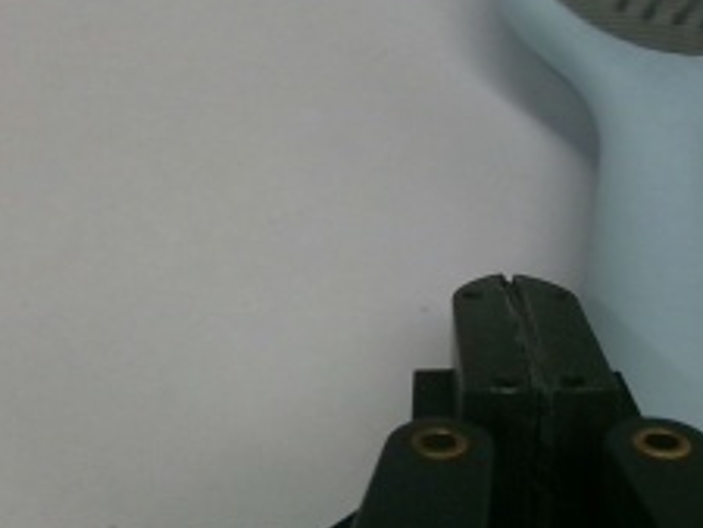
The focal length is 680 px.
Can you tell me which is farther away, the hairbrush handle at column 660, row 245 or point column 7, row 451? Point column 7, row 451.
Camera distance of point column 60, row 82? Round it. 15 centimeters.
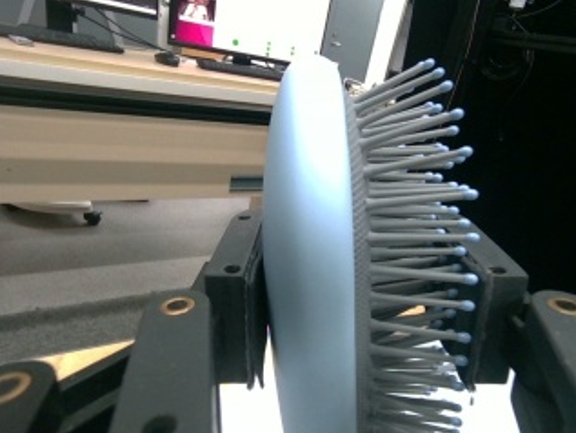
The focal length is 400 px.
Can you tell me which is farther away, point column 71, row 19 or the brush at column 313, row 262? Point column 71, row 19.
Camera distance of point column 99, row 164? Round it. 122 centimeters.
